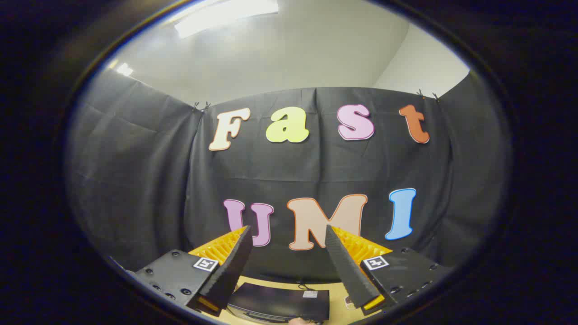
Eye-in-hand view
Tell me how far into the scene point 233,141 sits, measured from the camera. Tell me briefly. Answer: Maybe 0.785 metres.
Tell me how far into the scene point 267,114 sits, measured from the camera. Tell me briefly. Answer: Maybe 0.784 metres.
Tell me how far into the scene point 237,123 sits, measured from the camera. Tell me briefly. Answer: Maybe 0.808 metres.
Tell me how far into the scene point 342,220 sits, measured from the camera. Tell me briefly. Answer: Maybe 0.606 metres.
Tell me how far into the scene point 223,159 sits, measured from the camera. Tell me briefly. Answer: Maybe 0.775 metres.
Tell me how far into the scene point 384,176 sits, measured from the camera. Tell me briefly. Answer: Maybe 0.607 metres.
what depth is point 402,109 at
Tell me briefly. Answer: Maybe 0.639 metres.
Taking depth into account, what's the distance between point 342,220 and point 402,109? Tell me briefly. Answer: Straight line: 0.801 metres.
